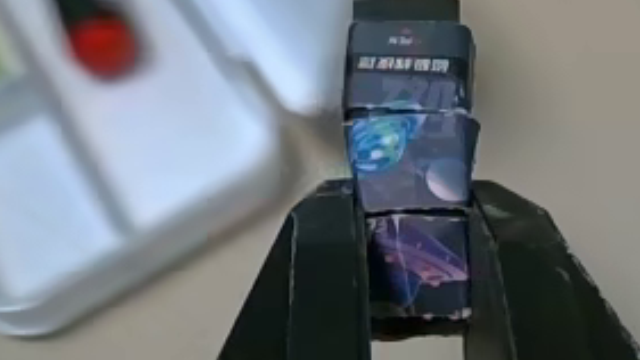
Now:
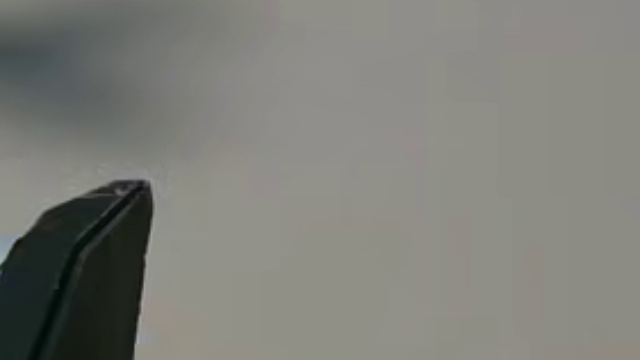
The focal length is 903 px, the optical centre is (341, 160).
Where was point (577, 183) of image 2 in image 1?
out of view
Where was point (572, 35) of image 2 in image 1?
out of view
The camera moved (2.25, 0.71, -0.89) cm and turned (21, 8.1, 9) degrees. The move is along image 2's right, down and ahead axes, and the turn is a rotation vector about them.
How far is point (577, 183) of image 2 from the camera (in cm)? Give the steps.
Same point in image 1: out of view, so can't triangulate
Estimated depth ≈ 31.9 cm
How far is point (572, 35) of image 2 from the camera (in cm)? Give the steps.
Same point in image 1: out of view, so can't triangulate
Estimated depth ≈ 39.4 cm
